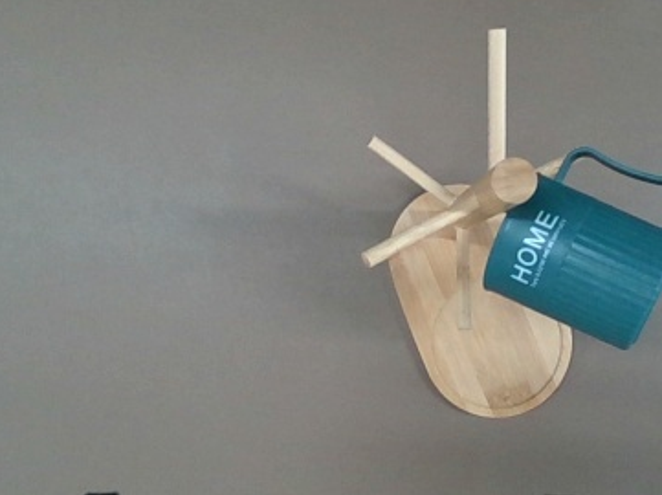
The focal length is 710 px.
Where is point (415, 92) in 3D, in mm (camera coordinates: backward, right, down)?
(-663, 79, -144)

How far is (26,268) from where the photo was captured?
0.664 m

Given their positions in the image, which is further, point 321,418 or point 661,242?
point 321,418

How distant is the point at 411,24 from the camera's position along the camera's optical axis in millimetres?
666

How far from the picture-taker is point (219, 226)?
0.662 metres

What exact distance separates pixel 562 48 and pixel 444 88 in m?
0.118

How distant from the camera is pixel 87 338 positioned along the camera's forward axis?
0.659 m

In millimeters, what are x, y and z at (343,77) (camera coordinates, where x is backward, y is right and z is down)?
(-665, 13, -157)

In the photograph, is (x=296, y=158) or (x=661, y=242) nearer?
(x=661, y=242)

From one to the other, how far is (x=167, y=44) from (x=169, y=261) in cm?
20.0

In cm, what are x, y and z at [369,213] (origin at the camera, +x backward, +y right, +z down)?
(-65.8, 3.6, -3.1)

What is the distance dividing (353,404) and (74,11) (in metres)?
0.443

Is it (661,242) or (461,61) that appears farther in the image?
(461,61)

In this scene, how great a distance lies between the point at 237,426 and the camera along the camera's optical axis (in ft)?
2.138

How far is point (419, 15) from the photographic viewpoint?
2.188 ft

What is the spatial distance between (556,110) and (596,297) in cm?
31.0

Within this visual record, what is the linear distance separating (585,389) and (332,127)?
0.339 metres

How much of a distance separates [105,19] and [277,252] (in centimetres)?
26.8

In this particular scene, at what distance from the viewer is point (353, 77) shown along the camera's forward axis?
665mm

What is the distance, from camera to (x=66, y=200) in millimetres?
666

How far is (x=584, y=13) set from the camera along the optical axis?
0.662 metres
